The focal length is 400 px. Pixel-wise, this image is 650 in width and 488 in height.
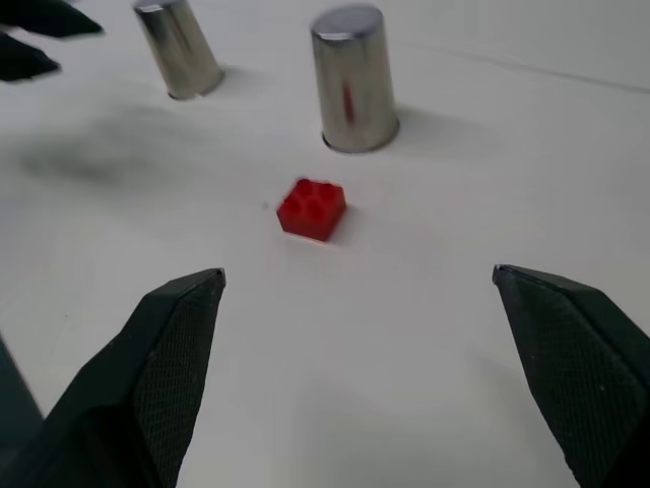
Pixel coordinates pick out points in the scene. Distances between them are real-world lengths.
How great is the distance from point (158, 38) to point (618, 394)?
39.1cm

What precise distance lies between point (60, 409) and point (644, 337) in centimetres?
9.1

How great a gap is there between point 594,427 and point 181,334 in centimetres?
7.3

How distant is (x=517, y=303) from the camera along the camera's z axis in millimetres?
92

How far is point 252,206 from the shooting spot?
0.263m

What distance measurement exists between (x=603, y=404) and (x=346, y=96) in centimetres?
22.2

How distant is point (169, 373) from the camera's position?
6.7cm

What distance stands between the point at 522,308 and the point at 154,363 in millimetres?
77

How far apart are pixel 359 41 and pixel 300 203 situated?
9.9 cm

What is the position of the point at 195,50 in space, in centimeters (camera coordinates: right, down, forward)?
(-11.3, -17.5, 36.0)

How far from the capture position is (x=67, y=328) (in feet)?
0.759

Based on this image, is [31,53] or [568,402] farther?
[31,53]

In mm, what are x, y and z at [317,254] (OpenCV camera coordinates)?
(-1, 6, 229)

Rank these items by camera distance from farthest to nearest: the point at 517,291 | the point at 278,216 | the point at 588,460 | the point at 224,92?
the point at 224,92
the point at 278,216
the point at 517,291
the point at 588,460

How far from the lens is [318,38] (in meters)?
0.234

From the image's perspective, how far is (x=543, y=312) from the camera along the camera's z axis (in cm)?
8.1

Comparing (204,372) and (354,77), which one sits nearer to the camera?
(204,372)

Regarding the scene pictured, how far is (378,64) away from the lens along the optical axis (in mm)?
242

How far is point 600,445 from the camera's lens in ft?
0.212

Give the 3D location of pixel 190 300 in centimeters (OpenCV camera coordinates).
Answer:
(-2.5, 1.1, 7.9)

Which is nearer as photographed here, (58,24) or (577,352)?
(577,352)

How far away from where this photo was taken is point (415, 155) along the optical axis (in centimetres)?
26.8

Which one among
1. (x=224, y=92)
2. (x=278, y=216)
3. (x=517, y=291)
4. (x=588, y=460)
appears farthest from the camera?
(x=224, y=92)
